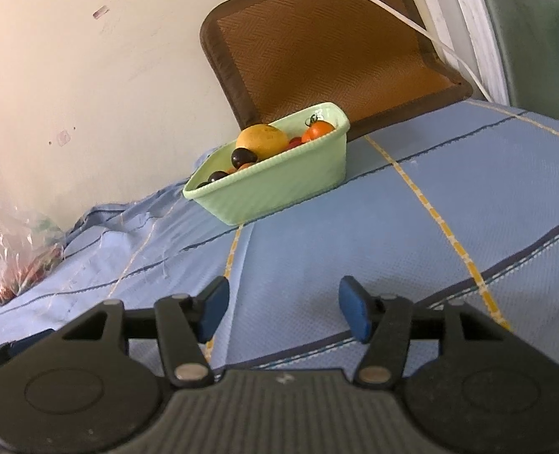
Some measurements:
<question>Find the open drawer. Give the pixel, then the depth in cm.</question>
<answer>Can't see any open drawer</answer>
